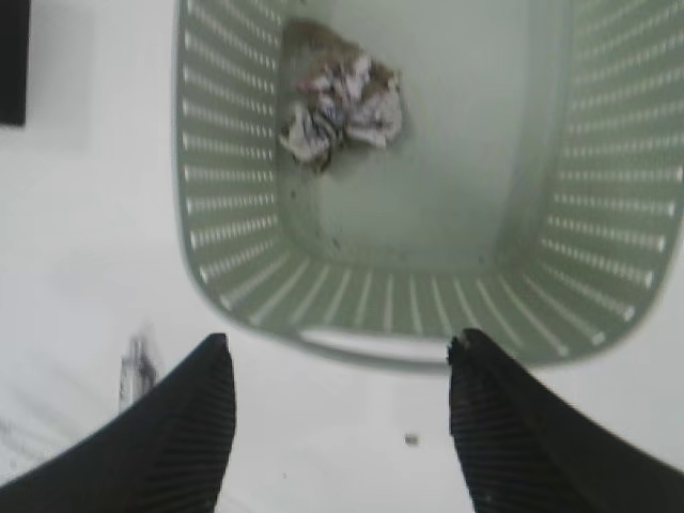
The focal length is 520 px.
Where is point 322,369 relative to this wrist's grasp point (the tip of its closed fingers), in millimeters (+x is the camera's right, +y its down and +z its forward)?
(-10, 41, 140)

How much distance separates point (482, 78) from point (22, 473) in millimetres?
308

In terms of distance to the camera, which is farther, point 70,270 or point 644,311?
point 70,270

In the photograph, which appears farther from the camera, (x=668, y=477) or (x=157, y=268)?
(x=157, y=268)

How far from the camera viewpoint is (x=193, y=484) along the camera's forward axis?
90 mm

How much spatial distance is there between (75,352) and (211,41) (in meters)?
0.18

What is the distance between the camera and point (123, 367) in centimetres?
26.2

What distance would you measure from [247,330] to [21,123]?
7.22 inches

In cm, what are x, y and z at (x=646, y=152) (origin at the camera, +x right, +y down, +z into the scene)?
(9.9, -2.8, 17.4)

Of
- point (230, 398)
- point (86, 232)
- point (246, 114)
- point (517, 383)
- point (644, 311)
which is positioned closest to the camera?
point (517, 383)

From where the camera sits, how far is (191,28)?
0.18m

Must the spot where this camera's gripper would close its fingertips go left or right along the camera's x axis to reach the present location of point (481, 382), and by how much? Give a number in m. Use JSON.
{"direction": "right", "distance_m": 0.026}

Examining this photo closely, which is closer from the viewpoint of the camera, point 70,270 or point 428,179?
point 428,179

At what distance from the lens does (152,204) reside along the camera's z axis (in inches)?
10.28

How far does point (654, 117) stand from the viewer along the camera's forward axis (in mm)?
172

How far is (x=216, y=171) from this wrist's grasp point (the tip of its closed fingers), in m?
0.10

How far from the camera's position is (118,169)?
26.2 cm

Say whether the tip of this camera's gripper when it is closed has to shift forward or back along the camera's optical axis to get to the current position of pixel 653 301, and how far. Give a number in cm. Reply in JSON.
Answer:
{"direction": "forward", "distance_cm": 3.4}

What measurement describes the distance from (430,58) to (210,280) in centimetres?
14.3

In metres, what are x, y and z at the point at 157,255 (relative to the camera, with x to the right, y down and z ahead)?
(-0.093, 0.010, 0.263)

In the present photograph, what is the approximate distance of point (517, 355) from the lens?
16.6cm

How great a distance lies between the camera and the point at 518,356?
0.541 feet

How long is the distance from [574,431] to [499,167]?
0.18 metres

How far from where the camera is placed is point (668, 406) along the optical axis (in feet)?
0.81

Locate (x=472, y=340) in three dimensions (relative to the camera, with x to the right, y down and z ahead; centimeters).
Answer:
(2.7, 2.2, 11.0)

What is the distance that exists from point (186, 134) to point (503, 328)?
128mm

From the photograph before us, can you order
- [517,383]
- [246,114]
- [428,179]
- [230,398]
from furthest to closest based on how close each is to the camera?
1. [428,179]
2. [246,114]
3. [230,398]
4. [517,383]
